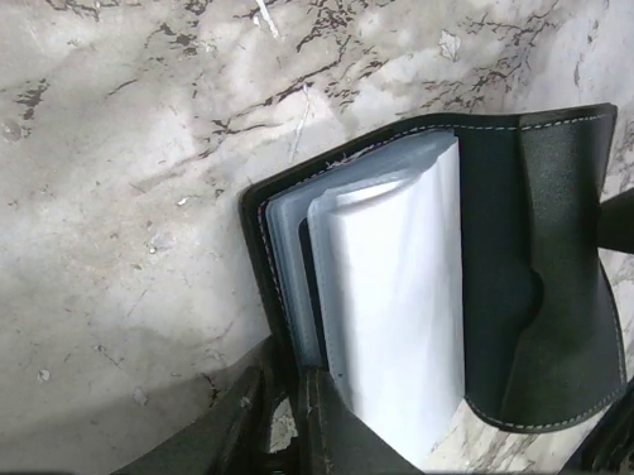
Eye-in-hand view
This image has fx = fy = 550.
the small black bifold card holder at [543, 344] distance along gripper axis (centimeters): 2.1
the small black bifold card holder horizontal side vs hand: right
